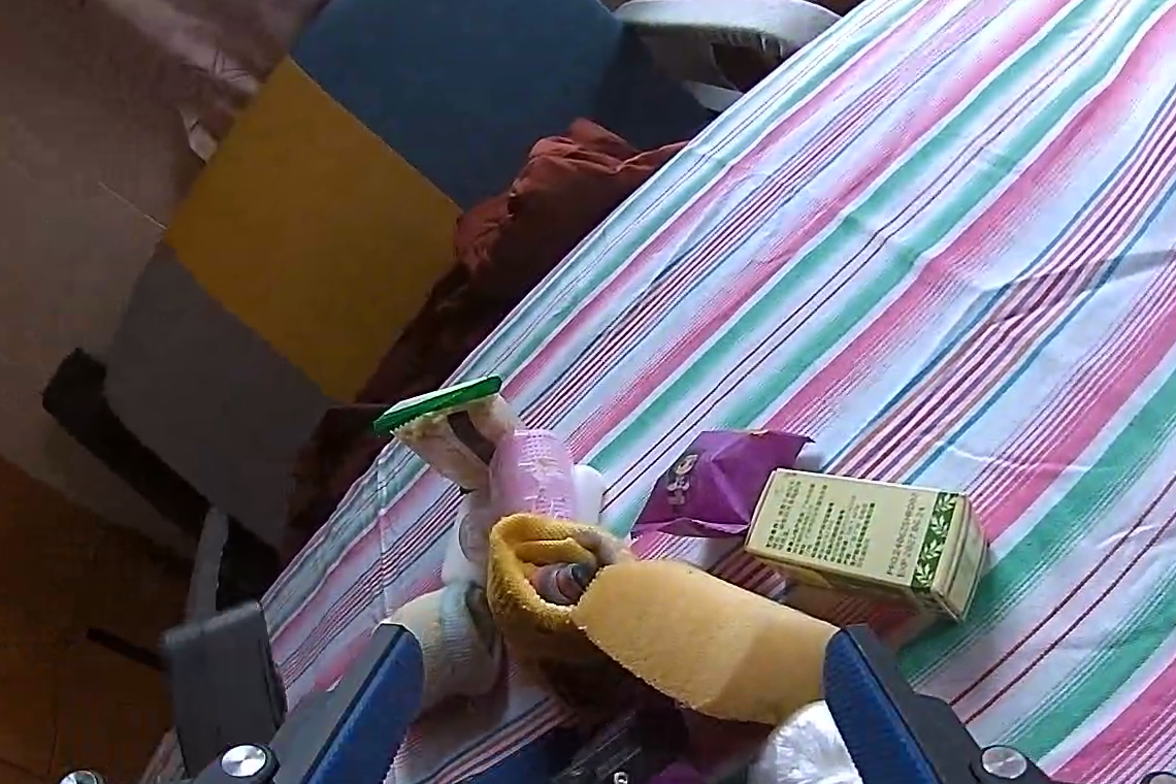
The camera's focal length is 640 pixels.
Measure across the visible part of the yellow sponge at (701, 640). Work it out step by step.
True size: about 3.5 cm
Opposite edges: (677, 699), (726, 582)
Apparent size = sqrt((726 - 677)^2 + (699 - 582)^2) = 127 px
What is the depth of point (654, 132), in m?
0.864
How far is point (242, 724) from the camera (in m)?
0.117
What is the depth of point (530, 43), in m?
0.769
